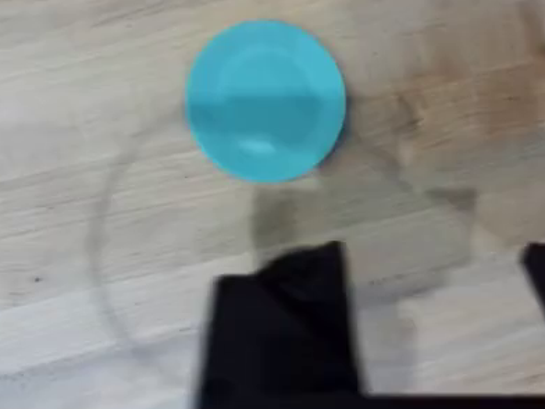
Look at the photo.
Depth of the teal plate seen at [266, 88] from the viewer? 369mm
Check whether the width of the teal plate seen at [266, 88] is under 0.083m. nope
